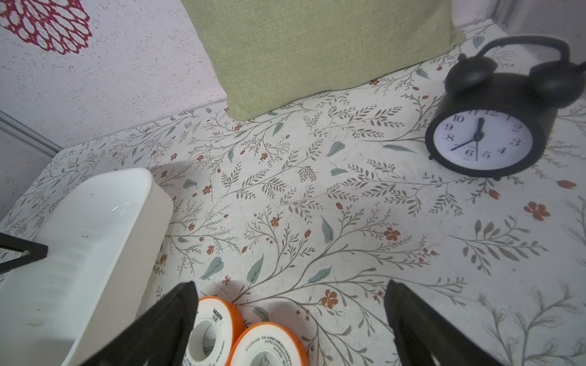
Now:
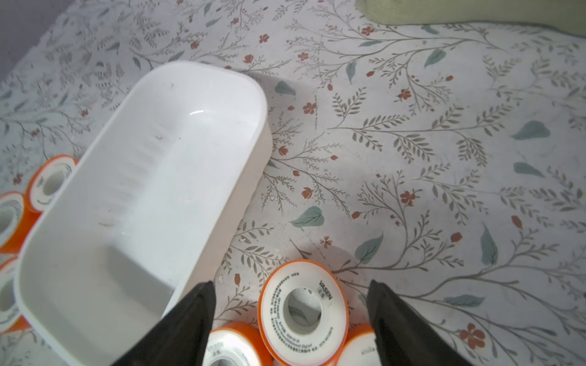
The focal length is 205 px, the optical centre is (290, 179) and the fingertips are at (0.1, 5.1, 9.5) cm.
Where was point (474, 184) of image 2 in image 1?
[311, 194]
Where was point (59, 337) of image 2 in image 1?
out of view
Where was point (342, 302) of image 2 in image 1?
[229, 317]
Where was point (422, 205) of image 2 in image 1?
[284, 221]
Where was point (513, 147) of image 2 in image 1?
[328, 161]
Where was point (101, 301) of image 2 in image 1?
out of view
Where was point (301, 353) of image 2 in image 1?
out of view
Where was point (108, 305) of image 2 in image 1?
out of view
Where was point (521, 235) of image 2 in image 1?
[343, 213]
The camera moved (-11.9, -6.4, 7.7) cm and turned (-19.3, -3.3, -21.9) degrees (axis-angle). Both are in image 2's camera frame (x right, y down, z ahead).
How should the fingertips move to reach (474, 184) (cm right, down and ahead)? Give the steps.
Same point in image 1: (311, 194)
Lens distortion: small
With the camera's turn undone = (311, 194) rotated by (19.3, 3.3, 21.9) degrees = (330, 135)
Parallax in x = 330 − 474 = -144 px
Pixels from centre = 330 − 290 = 40 px
Depth = (focal length × move right − pixels from centre × move ahead) / parallax = (205 × (-11.9) − 40 × 7.7) / (-144) = (-2439.5 − 308) / (-144) = -2747.5 / (-144) = 19.1 cm
Right of the camera = (x − centre x) × depth / focal length = (474 − 290) × 19.1 / 205 = 17.1 cm
Down from the camera = (y − centre y) × depth / focal length = (184 − 179) × 19.1 / 205 = 0.5 cm
From the fingertips = (right, down, depth) − fingertips = (17.1, 0.5, 19.1) − (0.1, 5.1, 9.5) = (17.0, -4.6, 9.6) cm
Would the fingertips close on that exact spot? no
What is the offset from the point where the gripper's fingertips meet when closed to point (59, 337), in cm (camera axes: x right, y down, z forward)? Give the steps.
Same point in image 1: out of view, so can't triangulate
Depth ≈ 15.5 cm
Right of the camera ≈ -17.4 cm
Down from the camera ≈ 11.2 cm
From the fingertips = (right, down, depth) − fingertips = (-17.4, 11.2, 15.5) − (0.1, 5.1, 9.5) = (-17.5, 6.1, 6.0) cm
Would the fingertips close on that exact spot? no
